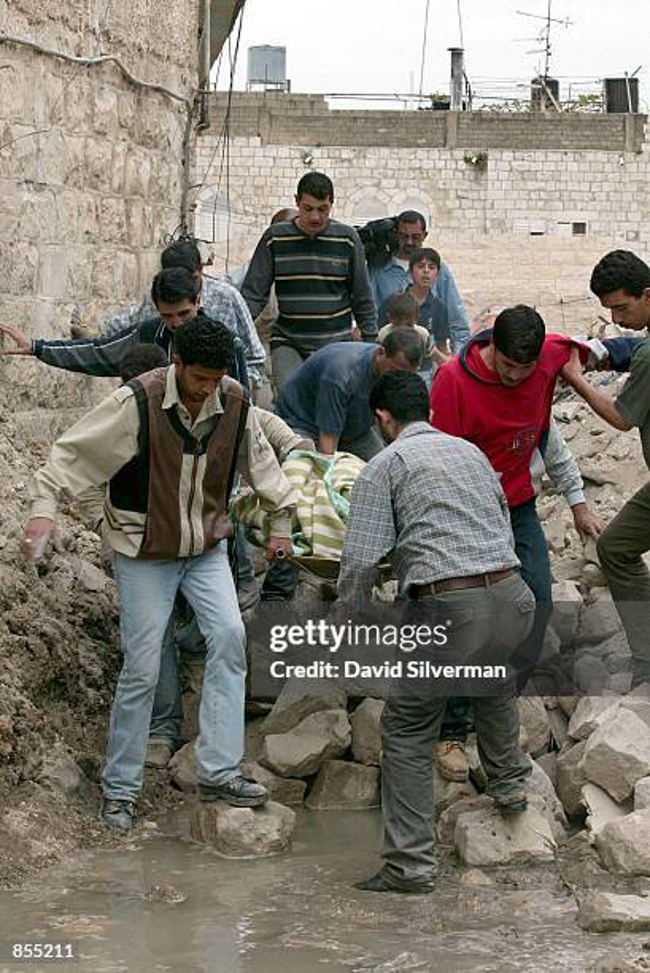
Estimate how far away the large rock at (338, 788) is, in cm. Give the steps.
Edges: (305, 799), (379, 799)
Actual size: about 31.0 cm
Apparent size = 379 - 305 = 74 px
Focal length: about 1720 px
Depth = focal length * actual size / apparent size = 1720 * 31.0 / 74 = 720.5 cm
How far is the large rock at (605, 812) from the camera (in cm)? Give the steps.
Edges: (583, 785), (610, 821)
Actual size: about 17.4 cm
Apparent size = sqrt((610 - 583)^2 + (821 - 785)^2) = 45 px
Depth = focal length * actual size / apparent size = 1720 * 17.4 / 45 = 665.1 cm
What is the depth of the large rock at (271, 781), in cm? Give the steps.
Edges: (243, 772), (305, 796)
Actual size: about 27.8 cm
Apparent size = sqrt((305 - 243)^2 + (796 - 772)^2) = 66 px
Depth = focal length * actual size / apparent size = 1720 * 27.8 / 66 = 724.5 cm
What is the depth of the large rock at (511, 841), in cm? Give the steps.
Edges: (453, 841), (553, 832)
Actual size: about 37.2 cm
Apparent size = sqrt((553 - 453)^2 + (841 - 832)^2) = 100 px
Depth = focal length * actual size / apparent size = 1720 * 37.2 / 100 = 639.8 cm
